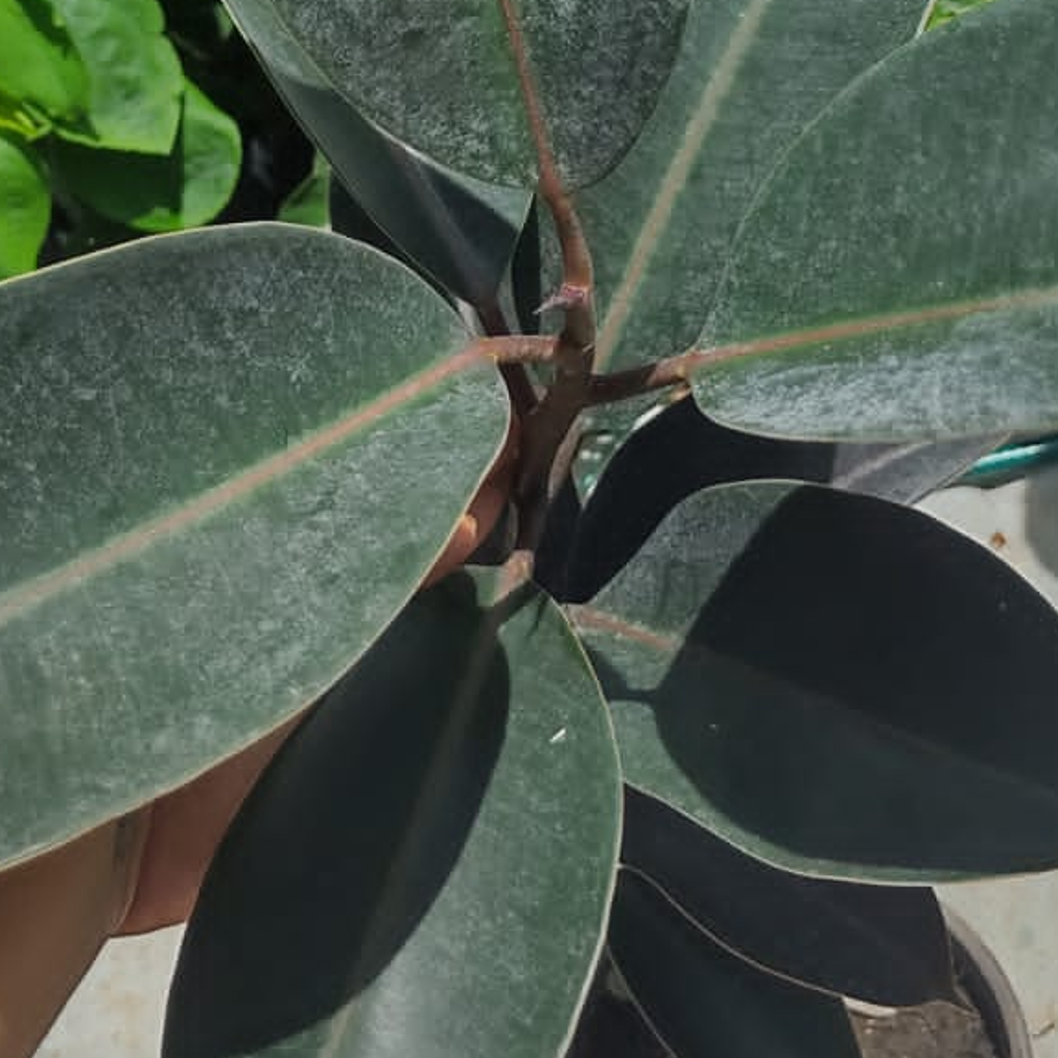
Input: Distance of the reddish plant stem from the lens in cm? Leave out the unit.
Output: 51.0
